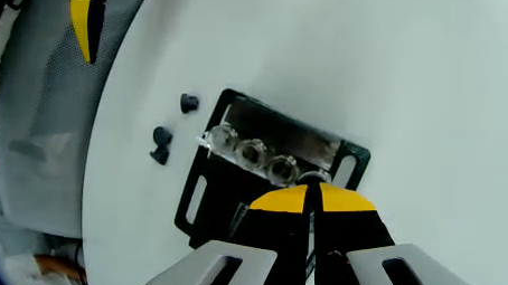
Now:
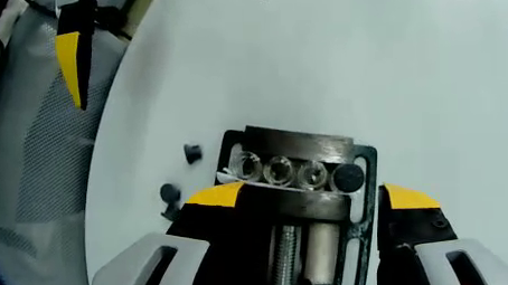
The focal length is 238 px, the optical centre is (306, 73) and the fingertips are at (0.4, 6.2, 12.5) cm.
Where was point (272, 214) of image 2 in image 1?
[240, 190]
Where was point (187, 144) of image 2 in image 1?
[185, 94]
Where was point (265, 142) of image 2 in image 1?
[250, 120]
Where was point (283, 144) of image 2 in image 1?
[266, 130]
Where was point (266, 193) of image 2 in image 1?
[235, 171]
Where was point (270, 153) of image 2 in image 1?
[250, 133]
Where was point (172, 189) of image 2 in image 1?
[164, 132]
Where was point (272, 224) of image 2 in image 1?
[237, 197]
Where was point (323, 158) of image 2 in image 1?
[301, 154]
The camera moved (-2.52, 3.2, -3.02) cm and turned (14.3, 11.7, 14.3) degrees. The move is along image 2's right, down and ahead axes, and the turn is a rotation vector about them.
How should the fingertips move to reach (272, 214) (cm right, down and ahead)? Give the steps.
Same point in image 1: (240, 190)
Lens distortion: noticeable, but triangulation still works here
Corrected for the turn = (240, 190) rotated by (-14.3, -11.7, -14.3) degrees = (214, 314)
Parallax in y = 314 - 214 = 100 px
Pixels from centre = 314 - 73 = 241 px
Depth = (focal length * move down - pixels from centre * move ahead) / parallax = (238 * 3.2 - 241 * (-3.02)) / 100 = (761.6 - (-727.82)) / 100 = 1489.42 / 100 = 14.9 cm
Right of the camera ~ -2.5 cm
Down from the camera ~ 10.2 cm
From the fingertips = (right, down, depth) - fingertips = (-2.5, 10.2, 14.9) - (0.4, 6.2, 12.5) = (-2.9, 4.0, 2.4) cm
Would closing now pinch that exact spot? no
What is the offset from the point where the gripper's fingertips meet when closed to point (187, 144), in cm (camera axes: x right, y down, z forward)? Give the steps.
Same point in image 1: (185, 94)
Lens distortion: noticeable, but triangulation still works here
Corrected for the turn = (185, 94) rotated by (-14.3, -11.7, -14.3) degrees = (123, 208)
Parallax in x = 123 - 187 = -64 px
Pixels from centre = 123 - 306 = -183 px
Depth = (focal length * move right - pixels from centre * move ahead) / parallax = (238 * (-2.52) - (-183) * (-3.02)) / (-64) = (-599.76 - 552.66) / (-64) = -1152.42 / (-64) = 18.0 cm
Right of the camera ~ -10.3 cm
Down from the camera ~ 6.2 cm
From the fingertips = (right, down, depth) - fingertips = (-10.3, 6.2, 18.0) - (0.4, 6.2, 12.5) = (-10.7, 0.0, 5.5) cm
Would closing now pinch that exact spot? no
